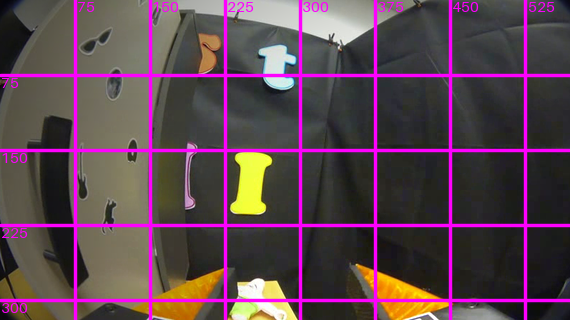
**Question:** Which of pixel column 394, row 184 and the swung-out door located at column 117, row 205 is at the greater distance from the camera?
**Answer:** The more distant is pixel column 394, row 184.

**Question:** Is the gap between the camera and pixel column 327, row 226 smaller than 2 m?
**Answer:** Yep

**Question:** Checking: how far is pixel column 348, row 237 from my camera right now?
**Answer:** 0.907 m or so.

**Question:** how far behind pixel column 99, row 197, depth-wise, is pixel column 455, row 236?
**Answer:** 0.249 m more distance.

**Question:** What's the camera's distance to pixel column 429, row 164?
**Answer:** 0.586 m or so.

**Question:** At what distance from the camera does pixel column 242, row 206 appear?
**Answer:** It's 1.040 m away.

